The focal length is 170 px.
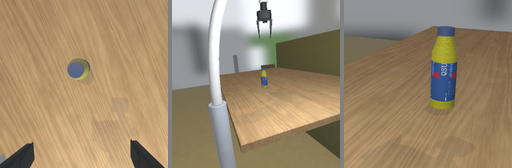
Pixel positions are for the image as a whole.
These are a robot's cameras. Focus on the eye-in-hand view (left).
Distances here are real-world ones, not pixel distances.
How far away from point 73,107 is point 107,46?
0.188 meters

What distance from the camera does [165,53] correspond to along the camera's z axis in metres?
0.431

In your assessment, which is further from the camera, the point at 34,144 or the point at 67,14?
the point at 34,144

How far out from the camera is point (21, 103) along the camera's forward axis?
0.474 m

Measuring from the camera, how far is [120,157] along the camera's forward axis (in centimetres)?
47.7

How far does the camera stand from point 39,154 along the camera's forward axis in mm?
491

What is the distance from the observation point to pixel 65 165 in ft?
1.607

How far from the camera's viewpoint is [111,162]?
0.480m

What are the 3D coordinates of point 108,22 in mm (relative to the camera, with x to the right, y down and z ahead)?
(64, -159, 431)

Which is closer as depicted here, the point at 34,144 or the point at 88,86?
the point at 88,86

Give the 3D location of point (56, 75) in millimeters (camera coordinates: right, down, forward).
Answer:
(-73, -22, 458)

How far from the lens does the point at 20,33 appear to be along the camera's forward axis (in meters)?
0.449

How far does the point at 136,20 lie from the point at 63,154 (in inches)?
16.52

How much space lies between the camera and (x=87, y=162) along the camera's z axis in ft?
1.591

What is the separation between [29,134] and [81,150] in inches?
6.07

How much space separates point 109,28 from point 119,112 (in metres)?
0.226
